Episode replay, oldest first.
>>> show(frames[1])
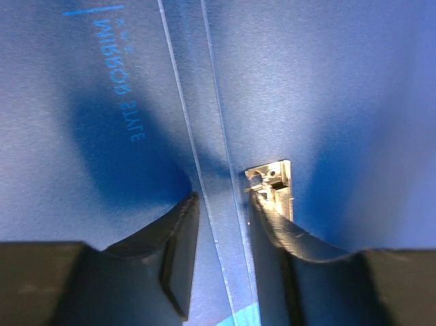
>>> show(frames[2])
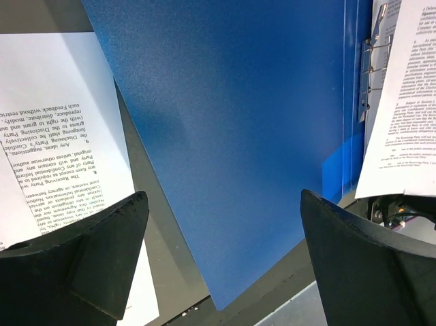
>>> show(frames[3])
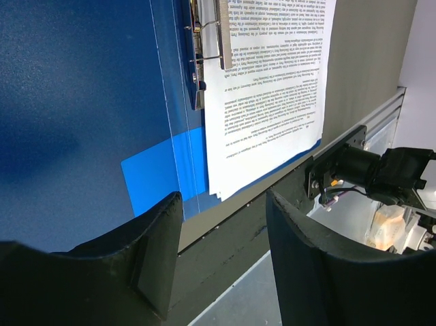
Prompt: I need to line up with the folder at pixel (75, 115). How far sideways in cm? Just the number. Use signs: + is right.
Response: -9.7

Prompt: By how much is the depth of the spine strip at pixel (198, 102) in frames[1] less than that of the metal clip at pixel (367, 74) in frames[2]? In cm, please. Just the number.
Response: 17.0

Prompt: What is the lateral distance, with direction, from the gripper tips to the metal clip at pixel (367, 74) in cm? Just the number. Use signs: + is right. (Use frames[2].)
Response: 16.5

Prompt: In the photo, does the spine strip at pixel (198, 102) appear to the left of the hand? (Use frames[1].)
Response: yep

